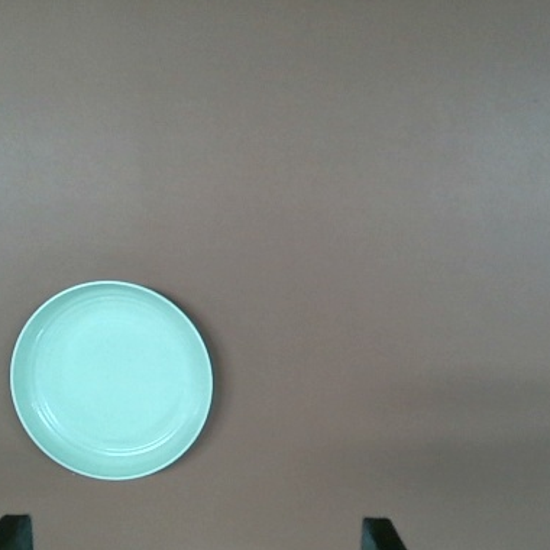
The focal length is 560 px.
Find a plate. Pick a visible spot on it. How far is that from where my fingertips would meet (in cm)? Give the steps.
Where the fingertips would meet: at (202, 530), depth ≈ 16.4 cm
Plate: at (112, 375), depth ≈ 56.5 cm
Ahead = object depth - fingertip depth = 56.5 - 16.4 = 40.1 cm
Right of the fingertips ≈ -11.7 cm
Down from the fingertips ≈ -1.0 cm
Straight-line distance = sqrt(ahead^2 + right^2 + down^2) = sqrt(40.1^2 + (-11.7)^2 + (-1.0)^2) = 41.8 cm
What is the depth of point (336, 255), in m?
0.549
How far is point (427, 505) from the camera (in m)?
0.582
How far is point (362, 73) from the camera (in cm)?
52.5
